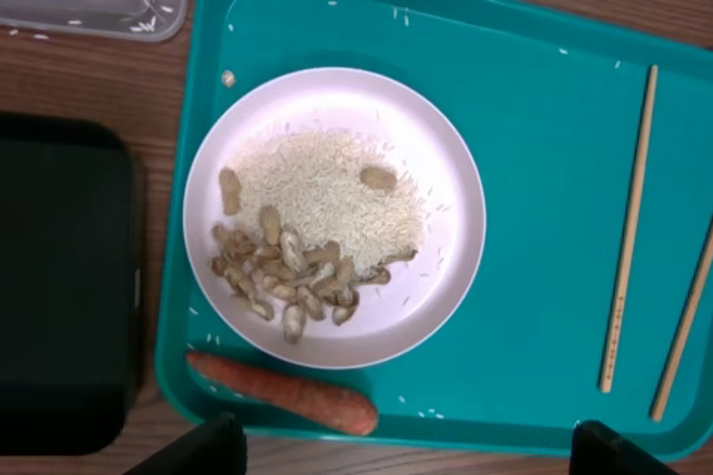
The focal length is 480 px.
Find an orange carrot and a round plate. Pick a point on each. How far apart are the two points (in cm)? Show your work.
Orange carrot: pixel (327, 403), depth ≈ 30.3 cm
Round plate: pixel (330, 98), depth ≈ 30.1 cm
Gap in the image plane ≈ 19.1 cm
Depth gap = 30.3 − 30.1 = 0.2 cm
Distance = √(gap in the image plane² + depth gap²) = √(19.1² + 0.2²) = 19.1 cm
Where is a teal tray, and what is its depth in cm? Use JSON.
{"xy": [529, 71], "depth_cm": 33.1}
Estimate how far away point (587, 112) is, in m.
0.342
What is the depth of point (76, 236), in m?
0.292
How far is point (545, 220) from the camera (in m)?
0.344
